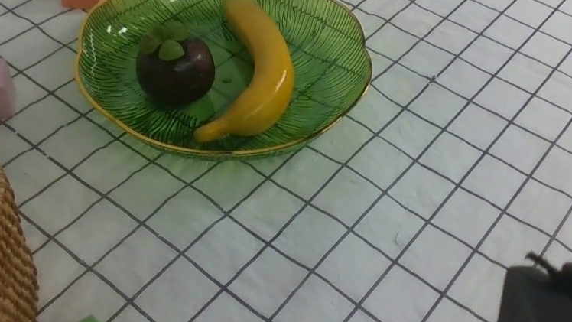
Relative to the camera, the spot at (x=140, y=299) sits at a depth of 461 millimeters.
Relative to the camera, the spot at (x=379, y=95) sits at a depth of 615 millimeters.
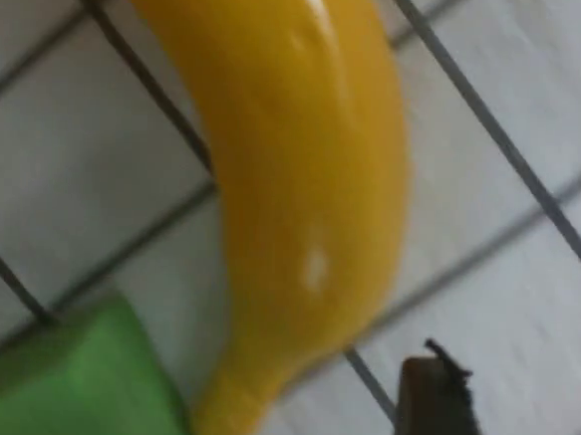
Relative to the camera, the spot at (x=137, y=216) sits at a depth of 180 millimeters.
Relative to the camera, the spot at (x=419, y=130) sits at a depth of 171 millimeters.
